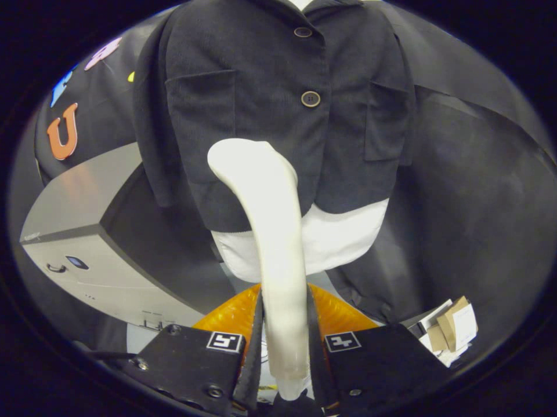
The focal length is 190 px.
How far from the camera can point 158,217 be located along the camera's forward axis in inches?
10.35

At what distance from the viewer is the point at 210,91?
5.94 inches

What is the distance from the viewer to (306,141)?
0.213m

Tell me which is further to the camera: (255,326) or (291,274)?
(291,274)

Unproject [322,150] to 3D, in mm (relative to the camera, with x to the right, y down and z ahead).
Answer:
(57, -87, 227)

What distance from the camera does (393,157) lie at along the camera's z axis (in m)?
0.255

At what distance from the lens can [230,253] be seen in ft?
1.014

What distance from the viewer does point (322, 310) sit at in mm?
96

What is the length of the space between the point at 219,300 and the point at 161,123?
646 millimetres

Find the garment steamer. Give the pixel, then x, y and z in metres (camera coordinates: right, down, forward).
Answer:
[275,249], at (-0.002, 0.030, 0.118)

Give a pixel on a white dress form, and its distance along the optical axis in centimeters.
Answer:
[342,237], 33.4 centimeters

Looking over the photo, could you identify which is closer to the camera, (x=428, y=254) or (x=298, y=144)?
(x=298, y=144)

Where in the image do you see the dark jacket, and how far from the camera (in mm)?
[284, 104], 181 mm

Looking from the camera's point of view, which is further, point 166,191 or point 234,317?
point 166,191

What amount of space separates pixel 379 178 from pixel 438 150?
361 mm

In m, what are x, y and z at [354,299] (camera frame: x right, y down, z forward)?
(0.493, 0.684, 1.013)

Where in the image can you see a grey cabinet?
[86,243]

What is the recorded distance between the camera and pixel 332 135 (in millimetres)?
219

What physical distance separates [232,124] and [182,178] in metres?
0.125

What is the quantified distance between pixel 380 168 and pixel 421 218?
477 millimetres

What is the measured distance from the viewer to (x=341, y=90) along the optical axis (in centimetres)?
18.0
